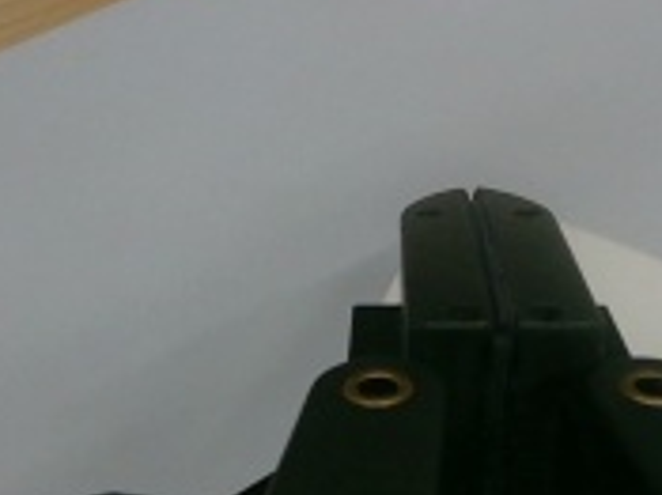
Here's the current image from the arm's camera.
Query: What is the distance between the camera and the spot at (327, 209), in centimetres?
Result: 19 cm
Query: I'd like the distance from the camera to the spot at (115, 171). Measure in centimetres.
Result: 20 cm
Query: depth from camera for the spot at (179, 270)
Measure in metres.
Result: 0.18 m
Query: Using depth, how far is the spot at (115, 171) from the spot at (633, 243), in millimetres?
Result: 120 mm
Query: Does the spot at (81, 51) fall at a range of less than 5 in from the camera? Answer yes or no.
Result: no
